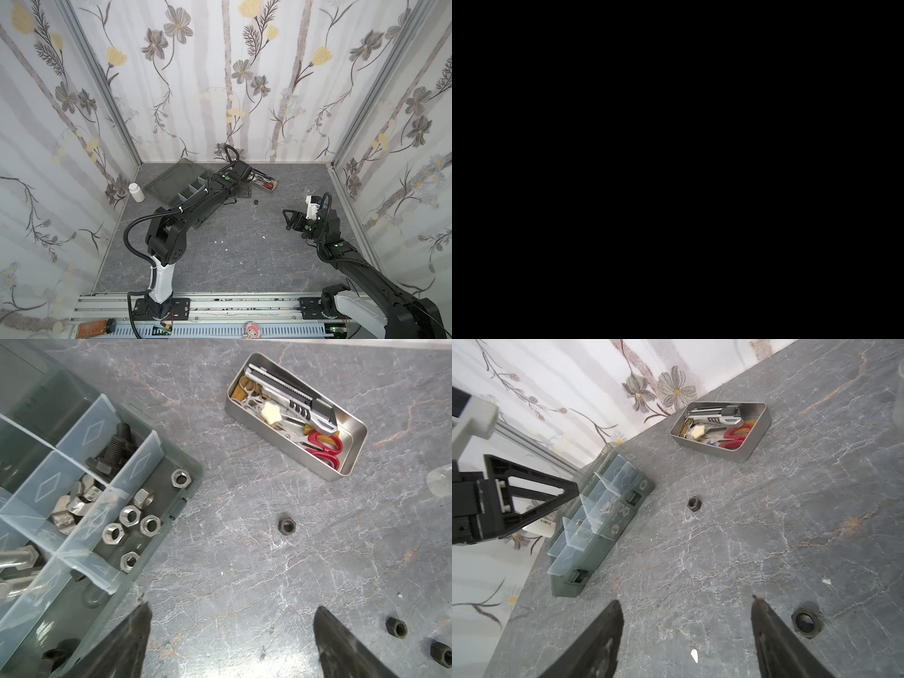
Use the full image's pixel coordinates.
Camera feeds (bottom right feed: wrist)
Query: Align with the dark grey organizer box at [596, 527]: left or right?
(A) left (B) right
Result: A
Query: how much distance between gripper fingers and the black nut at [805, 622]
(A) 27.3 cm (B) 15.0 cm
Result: B
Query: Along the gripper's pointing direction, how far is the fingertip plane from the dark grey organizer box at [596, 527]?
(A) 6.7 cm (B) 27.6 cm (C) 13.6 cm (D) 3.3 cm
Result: B
